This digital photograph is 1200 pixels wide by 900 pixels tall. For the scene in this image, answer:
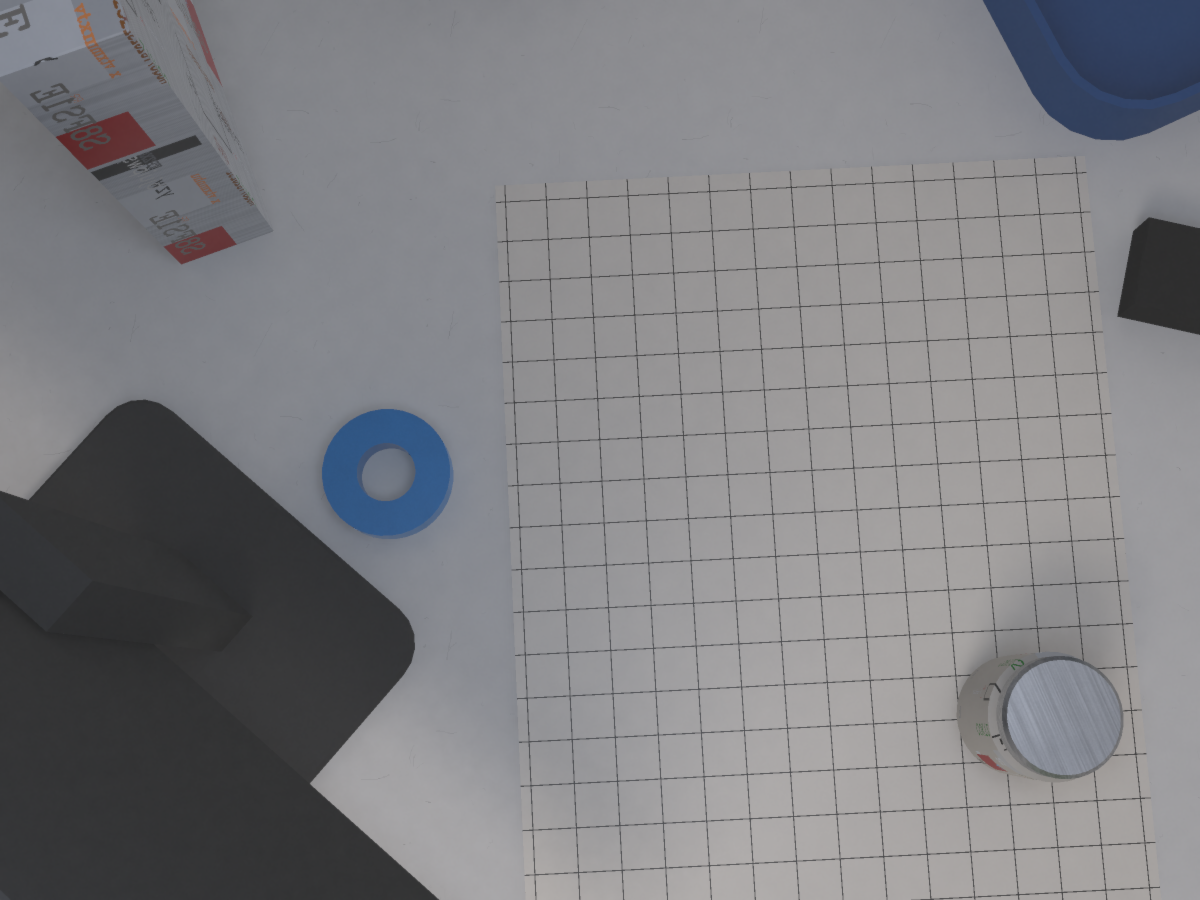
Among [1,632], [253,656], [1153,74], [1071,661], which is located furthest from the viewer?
[1153,74]

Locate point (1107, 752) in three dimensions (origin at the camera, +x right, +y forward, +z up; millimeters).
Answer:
(244, 757, -145)

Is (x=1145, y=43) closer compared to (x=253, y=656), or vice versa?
(x=253, y=656)

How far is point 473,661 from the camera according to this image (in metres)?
0.862

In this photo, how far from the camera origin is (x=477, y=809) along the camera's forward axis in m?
0.850

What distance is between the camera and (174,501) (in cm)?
86.6

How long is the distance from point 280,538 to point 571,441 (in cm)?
16.8

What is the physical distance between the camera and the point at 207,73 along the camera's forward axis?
0.858 meters

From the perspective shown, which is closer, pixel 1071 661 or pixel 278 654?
pixel 1071 661

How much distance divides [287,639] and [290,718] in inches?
1.67

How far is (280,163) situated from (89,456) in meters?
0.198

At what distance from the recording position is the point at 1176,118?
901mm

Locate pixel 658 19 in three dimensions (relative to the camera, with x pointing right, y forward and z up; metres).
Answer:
(0.034, 0.918, 0.251)

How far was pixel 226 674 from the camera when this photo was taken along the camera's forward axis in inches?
33.51

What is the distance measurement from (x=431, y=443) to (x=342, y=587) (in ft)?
0.302

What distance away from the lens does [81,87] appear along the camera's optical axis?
657 mm

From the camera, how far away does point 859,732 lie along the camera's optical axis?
33.61 inches
